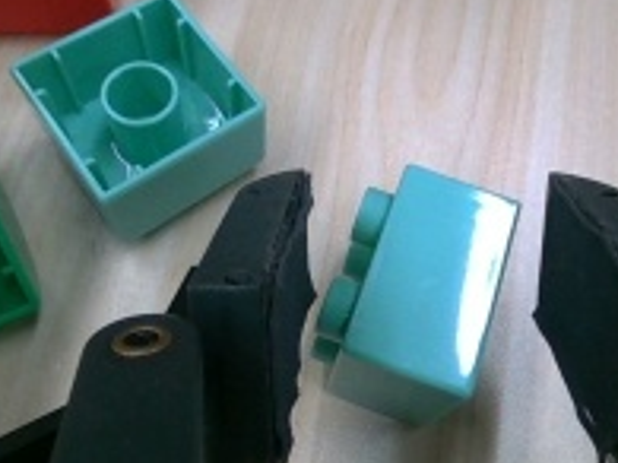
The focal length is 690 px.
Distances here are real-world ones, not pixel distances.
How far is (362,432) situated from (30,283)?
0.202 ft

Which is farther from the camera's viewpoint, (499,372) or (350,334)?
(499,372)

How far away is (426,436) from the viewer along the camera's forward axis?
123mm

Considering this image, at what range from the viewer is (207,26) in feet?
0.51

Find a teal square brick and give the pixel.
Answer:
[141,109]

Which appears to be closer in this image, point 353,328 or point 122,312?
point 353,328

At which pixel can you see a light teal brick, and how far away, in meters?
(419,290), 0.099 meters

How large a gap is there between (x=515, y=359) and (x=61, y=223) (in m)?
0.09

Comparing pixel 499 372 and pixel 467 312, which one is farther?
pixel 499 372

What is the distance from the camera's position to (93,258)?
132mm

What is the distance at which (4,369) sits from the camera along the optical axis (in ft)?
0.41

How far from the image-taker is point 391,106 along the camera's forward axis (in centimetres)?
14.9

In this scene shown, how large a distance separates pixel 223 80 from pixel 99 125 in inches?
1.07

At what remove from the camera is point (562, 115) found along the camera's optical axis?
0.15 m

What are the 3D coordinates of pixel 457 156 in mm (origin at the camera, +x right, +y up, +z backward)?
(32, 16, -145)

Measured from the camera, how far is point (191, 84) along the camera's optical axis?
0.14 metres

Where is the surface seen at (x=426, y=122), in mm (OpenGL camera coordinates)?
(26, 24, -148)

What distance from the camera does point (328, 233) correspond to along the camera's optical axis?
0.14 meters
